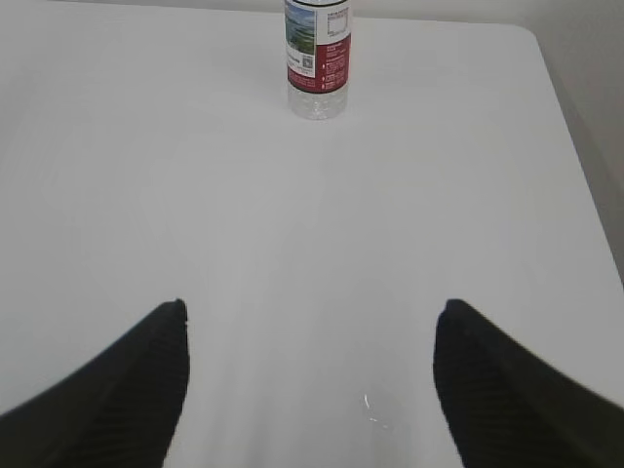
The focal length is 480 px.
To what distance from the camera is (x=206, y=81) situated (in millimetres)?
530

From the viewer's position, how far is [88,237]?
402mm

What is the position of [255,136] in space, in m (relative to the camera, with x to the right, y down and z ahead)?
(-0.058, -0.081, 0.479)

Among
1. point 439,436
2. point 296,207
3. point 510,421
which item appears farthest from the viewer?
point 296,207

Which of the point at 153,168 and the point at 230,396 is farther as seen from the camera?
the point at 153,168

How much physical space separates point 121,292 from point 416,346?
22.7 cm

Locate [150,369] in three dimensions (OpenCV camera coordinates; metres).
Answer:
(-0.033, 0.031, 0.097)

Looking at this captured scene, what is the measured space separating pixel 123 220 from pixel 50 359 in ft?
0.405

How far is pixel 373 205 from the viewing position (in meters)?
0.425

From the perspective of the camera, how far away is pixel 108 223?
1.347 feet

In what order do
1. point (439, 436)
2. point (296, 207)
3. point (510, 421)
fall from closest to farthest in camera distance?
1. point (510, 421)
2. point (439, 436)
3. point (296, 207)

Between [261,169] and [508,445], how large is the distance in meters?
0.385

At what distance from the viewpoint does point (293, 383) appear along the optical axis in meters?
0.328

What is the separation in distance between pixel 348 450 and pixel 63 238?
0.281 meters

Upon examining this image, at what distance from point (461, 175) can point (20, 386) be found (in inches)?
15.33

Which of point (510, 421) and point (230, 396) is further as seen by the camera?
point (230, 396)

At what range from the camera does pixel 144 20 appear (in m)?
0.599

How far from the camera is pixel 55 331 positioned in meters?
0.351

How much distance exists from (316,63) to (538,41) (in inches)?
13.99

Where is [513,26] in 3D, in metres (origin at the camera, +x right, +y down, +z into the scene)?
(0.248, -0.236, 0.600)

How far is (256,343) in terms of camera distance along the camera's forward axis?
1.134 ft

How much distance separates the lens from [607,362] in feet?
1.110
